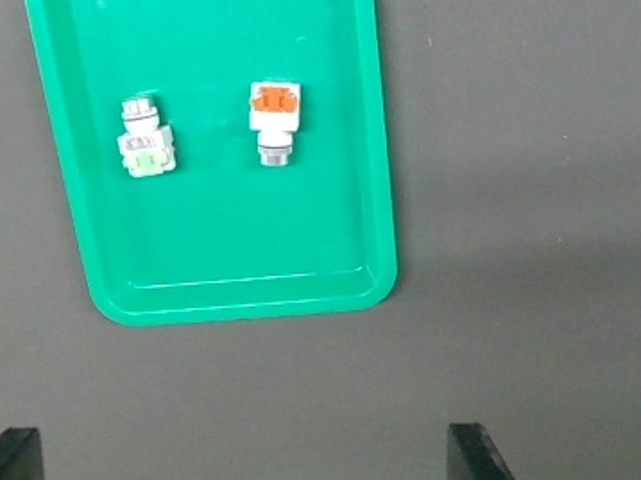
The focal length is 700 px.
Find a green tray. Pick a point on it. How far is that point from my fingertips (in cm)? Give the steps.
Where the fingertips would meet: at (248, 472), depth ≈ 16.4 cm
Green tray: at (176, 4), depth ≈ 54.8 cm
Forward = object depth - fingertip depth = 54.8 - 16.4 = 38.4 cm
Right of the fingertips ≈ -8.1 cm
Down from the fingertips ≈ -22.5 cm
Total distance = sqrt(forward^2 + right^2 + down^2) = sqrt(38.4^2 + (-8.1)^2 + (-22.5)^2) = 45.2 cm
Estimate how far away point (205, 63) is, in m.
0.560
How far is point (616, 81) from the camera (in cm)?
53.4
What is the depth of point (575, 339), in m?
0.602
